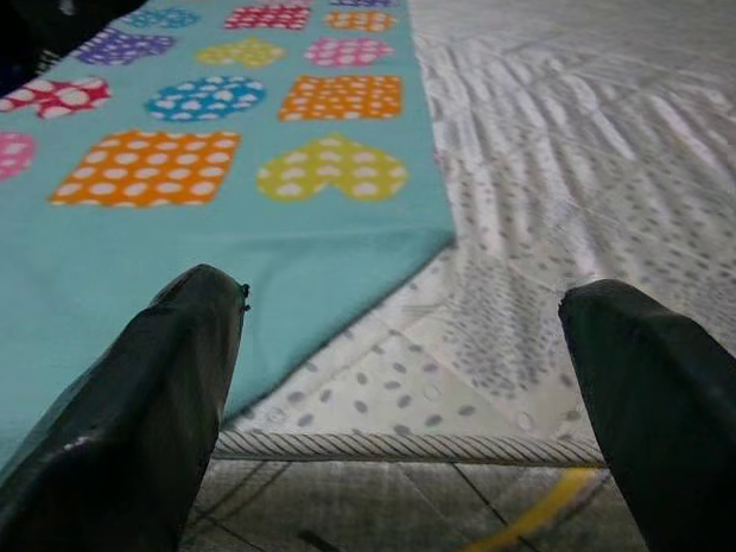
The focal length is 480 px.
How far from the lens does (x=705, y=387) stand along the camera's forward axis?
62 millimetres

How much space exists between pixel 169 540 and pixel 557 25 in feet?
3.07

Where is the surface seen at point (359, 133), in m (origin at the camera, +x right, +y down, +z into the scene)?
(-0.009, -0.142, 0.486)

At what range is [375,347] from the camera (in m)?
0.28

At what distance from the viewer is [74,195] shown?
1.314 ft

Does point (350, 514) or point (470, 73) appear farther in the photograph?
point (470, 73)

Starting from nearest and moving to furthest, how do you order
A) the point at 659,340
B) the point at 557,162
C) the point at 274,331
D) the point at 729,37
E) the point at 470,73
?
the point at 659,340 → the point at 274,331 → the point at 557,162 → the point at 470,73 → the point at 729,37

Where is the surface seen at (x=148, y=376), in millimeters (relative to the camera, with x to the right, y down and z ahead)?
(-27, 13, 61)

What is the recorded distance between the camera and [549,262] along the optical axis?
1.100 feet

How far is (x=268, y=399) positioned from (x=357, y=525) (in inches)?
2.93

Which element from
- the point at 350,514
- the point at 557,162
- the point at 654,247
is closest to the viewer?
the point at 350,514

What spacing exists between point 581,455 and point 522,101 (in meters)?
0.44

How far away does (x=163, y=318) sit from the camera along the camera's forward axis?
72 mm

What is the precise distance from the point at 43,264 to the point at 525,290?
324mm

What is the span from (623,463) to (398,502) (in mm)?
167

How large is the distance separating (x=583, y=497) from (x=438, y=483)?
0.07 meters

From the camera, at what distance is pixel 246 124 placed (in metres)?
0.51

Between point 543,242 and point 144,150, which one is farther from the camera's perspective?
point 144,150

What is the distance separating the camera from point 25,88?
574 mm

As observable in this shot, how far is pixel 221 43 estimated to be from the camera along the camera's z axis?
723 mm

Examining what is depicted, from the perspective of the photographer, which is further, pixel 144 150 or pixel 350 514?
pixel 144 150

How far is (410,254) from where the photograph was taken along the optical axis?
0.34 metres

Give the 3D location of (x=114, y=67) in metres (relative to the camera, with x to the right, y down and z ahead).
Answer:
(-0.334, -0.276, 0.639)
